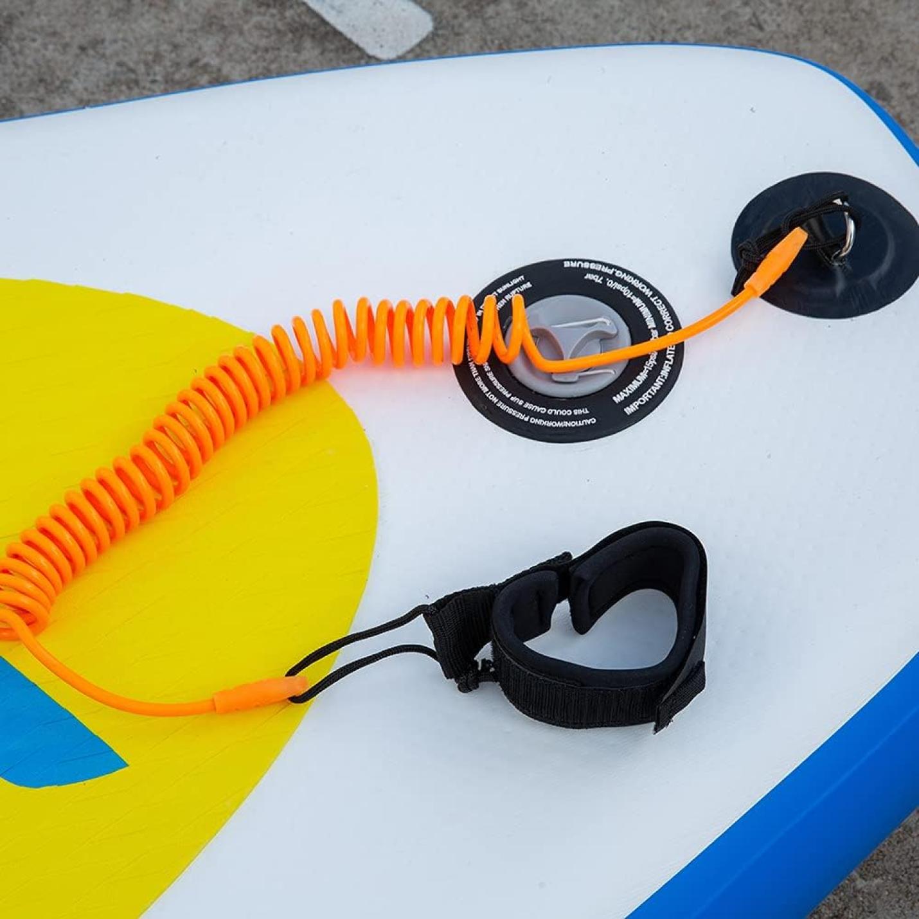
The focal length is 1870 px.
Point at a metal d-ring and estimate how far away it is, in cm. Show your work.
Position in the image: (847, 235)
Opposite edges: (837, 264), (844, 202)
Span in pixels = sqrt((844 - 837)^2 + (264 - 202)^2) = 62 px
Real span: about 3.2 cm
Depth = focal length * real span / span in pixels = 1870 * 3.2 / 62 = 96.5 cm
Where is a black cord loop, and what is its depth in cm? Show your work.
Position in the image: (812, 229)
Opposite edges: (737, 269), (855, 209)
Span in pixels = sqrt((855 - 737)^2 + (269 - 209)^2) = 132 px
Real span: about 6.9 cm
Depth = focal length * real span / span in pixels = 1870 * 6.9 / 132 = 97.8 cm
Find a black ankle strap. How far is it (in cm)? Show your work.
Position in the image: (534, 617)
Opposite edges: (292, 669), (703, 614)
Span in pixels = sqrt((703 - 292)^2 + (669 - 614)^2) = 415 px
Real span: about 19.4 cm
Depth = focal length * real span / span in pixels = 1870 * 19.4 / 415 = 87.4 cm
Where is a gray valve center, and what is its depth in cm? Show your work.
Position in the image: (572, 340)
Opposite edges: (530, 389), (607, 306)
Span in pixels = sqrt((607 - 530)^2 + (389 - 306)^2) = 113 px
Real span: about 5.9 cm
Depth = focal length * real span / span in pixels = 1870 * 5.9 / 113 = 97.6 cm
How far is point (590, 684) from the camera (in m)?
0.84
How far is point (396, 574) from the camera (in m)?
0.93
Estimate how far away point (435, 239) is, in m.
1.02
